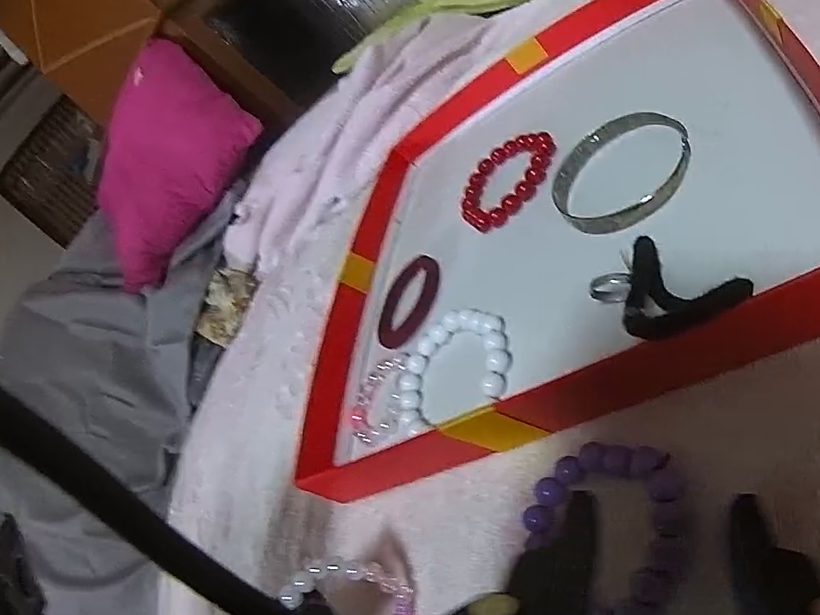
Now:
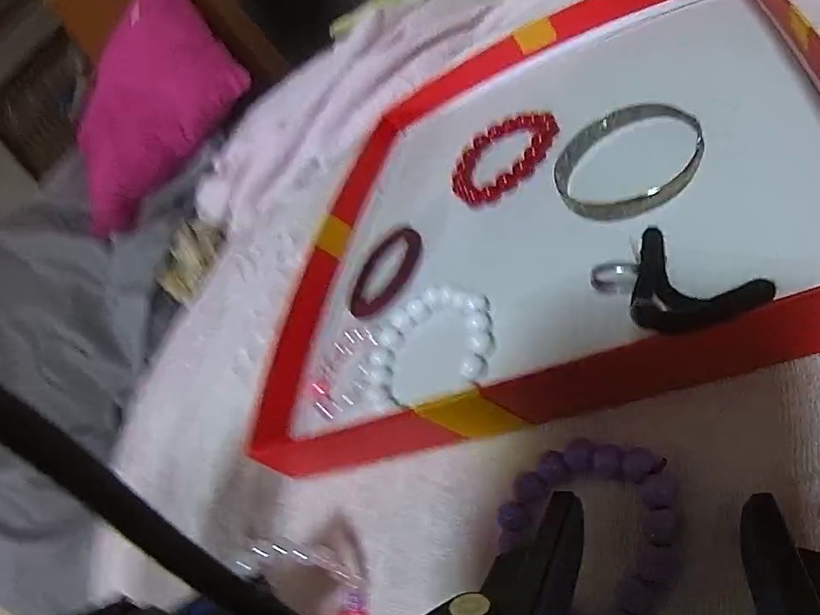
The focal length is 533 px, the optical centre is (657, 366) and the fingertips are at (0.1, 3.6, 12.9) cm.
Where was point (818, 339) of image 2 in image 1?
[803, 328]
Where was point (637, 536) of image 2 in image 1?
[647, 530]
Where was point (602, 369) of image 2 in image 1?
[604, 376]
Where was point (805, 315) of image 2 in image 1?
[787, 307]
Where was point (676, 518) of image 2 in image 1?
[681, 510]
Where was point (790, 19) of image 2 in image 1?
[761, 12]
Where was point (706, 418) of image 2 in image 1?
[704, 414]
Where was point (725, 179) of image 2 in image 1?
[716, 179]
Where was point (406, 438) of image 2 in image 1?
[438, 456]
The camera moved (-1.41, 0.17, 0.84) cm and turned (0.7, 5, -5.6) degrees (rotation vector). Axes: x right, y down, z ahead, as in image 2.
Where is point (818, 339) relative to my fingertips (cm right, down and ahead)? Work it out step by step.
In image 1: (803, 328)
Lens distortion: small
With the camera's turn undone = (803, 328) rotated by (-0.7, -5, 5.6) degrees = (757, 347)
Disparity in x = 757 - 818 = -61 px
Pixels from centre = 757 - 657 = 100 px
Depth = (focal length · move right - pixels from centre · move ahead) / disparity = (533 · (-1.41) - 100 · 0.84) / (-61) = (-751.53 - 84) / (-61) = -835.53 / (-61) = 13.7 cm
Right of the camera ≈ 4.3 cm
Down from the camera ≈ -0.7 cm
From the fingertips = (right, down, depth) - fingertips = (4.3, -0.7, 13.7) - (0.1, 3.6, 12.9) = (4.2, -4.3, 0.8) cm
Between the fingers? no
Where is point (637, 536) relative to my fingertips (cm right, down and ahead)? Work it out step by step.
In image 1: (647, 530)
Lens distortion: small
With the camera's turn undone = (647, 530) rotated by (-0.7, -5, 5.6) degrees = (584, 534)
Disparity in x = 584 - 637 = -53 px
Pixels from centre = 584 - 657 = -73 px
Depth = (focal length · move right - pixels from centre · move ahead) / disparity = (533 · (-1.41) - (-73) · 0.84) / (-53) = (-751.53 - (-61.32)) / (-53) = -690.21 / (-53) = 13.0 cm
Right of the camera ≈ -0.5 cm
Down from the camera ≈ 4.3 cm
From the fingertips = (right, down, depth) - fingertips = (-0.5, 4.3, 13.0) - (0.1, 3.6, 12.9) = (-0.6, 0.7, 0.1) cm
Between the fingers? yes
